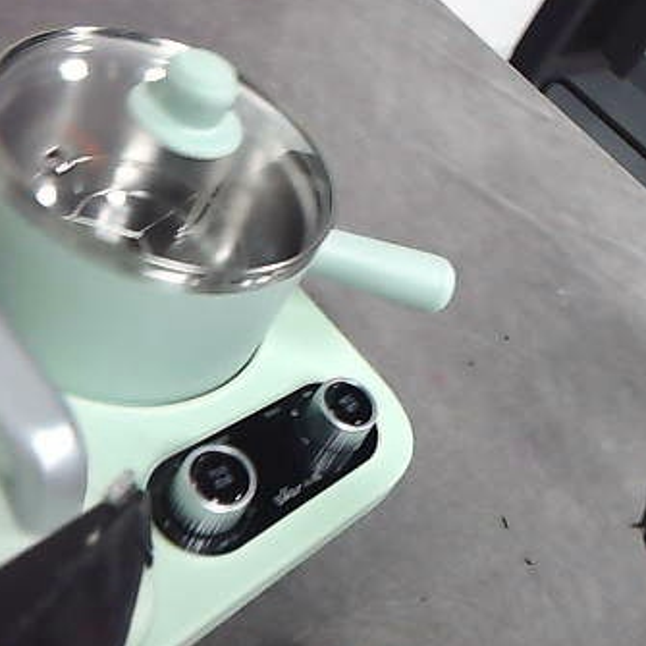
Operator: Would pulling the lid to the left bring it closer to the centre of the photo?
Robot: no
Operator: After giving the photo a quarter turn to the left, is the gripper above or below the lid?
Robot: above
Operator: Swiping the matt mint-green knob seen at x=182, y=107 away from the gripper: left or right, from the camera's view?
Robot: left
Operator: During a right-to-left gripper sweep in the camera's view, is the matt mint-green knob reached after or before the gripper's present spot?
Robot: after
